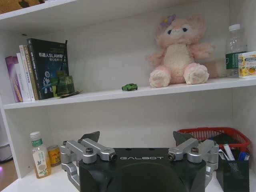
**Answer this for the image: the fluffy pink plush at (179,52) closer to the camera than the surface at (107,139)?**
yes

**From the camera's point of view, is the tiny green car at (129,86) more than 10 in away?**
yes

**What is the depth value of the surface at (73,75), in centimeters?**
83.7 cm

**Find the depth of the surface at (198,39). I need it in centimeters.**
59.4 cm

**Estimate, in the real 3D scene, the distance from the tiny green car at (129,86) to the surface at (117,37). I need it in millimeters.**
315 mm

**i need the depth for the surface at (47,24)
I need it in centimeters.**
69.8 cm

